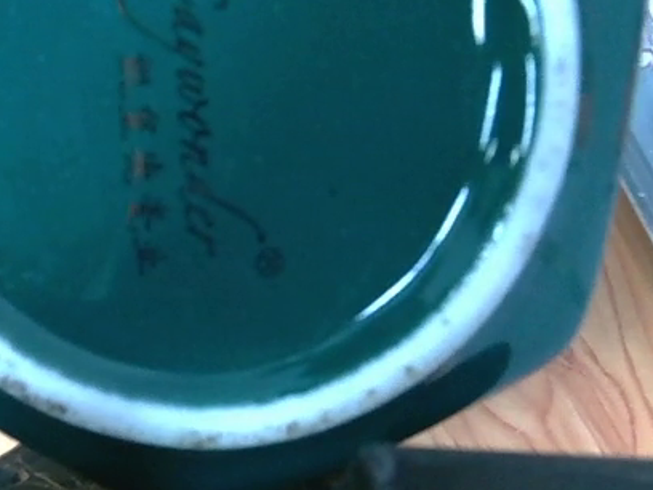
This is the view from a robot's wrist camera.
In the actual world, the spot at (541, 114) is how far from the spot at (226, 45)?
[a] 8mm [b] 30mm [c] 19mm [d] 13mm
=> b
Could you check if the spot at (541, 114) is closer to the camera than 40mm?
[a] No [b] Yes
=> a
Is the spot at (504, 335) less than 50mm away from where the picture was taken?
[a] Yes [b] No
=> b
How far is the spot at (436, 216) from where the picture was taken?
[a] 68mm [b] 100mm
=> a
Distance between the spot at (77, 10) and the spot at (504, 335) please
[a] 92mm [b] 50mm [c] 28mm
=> b
